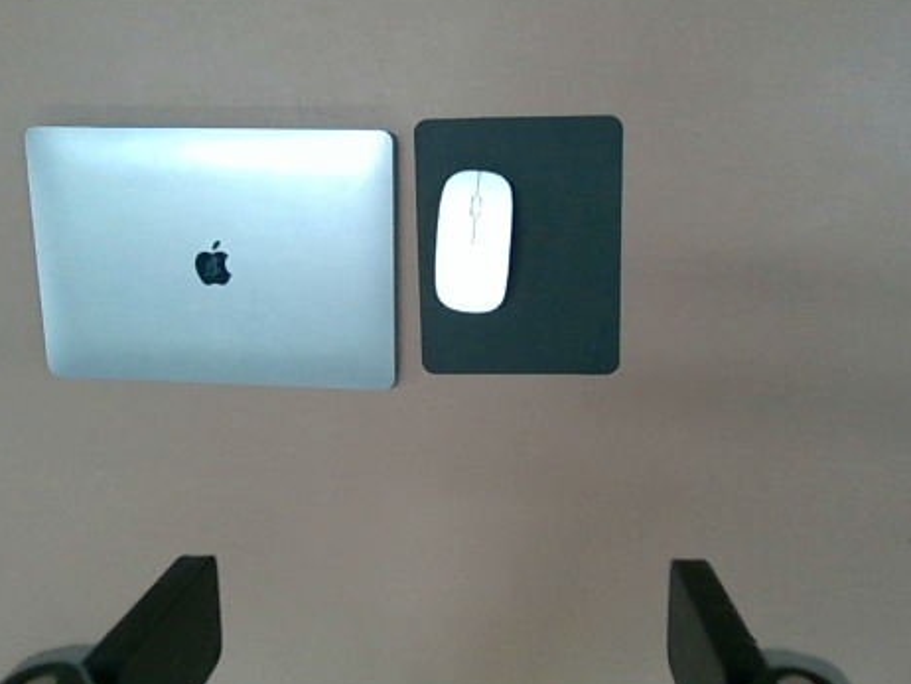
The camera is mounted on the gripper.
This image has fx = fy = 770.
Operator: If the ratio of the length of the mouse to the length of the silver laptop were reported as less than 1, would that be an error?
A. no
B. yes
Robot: A
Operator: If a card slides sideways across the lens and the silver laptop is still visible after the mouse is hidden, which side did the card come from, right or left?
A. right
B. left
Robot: A
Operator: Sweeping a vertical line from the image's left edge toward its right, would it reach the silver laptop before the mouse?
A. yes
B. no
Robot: A
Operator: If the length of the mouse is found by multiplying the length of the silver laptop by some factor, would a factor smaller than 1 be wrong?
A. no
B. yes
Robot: A
